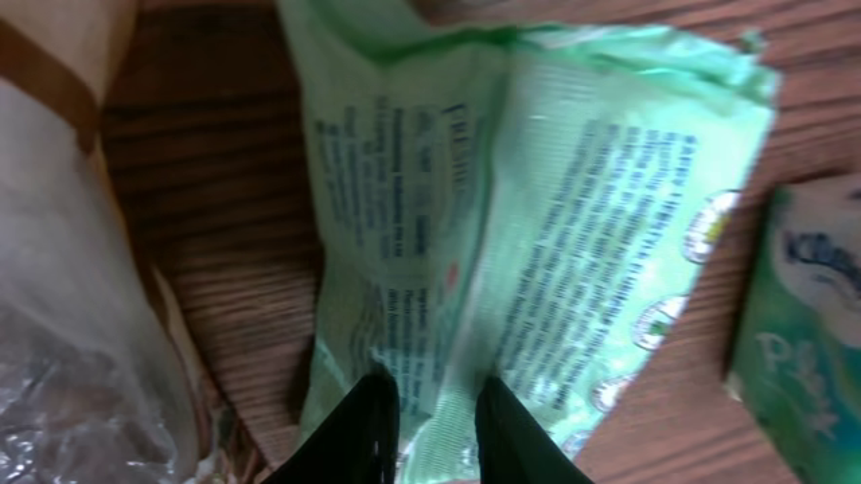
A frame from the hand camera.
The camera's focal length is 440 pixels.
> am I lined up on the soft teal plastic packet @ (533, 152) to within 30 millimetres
No.
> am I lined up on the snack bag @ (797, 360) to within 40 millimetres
No.
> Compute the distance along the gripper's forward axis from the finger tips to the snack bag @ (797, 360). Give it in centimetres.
1.4 centimetres.
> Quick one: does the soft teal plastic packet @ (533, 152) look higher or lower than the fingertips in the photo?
Higher.
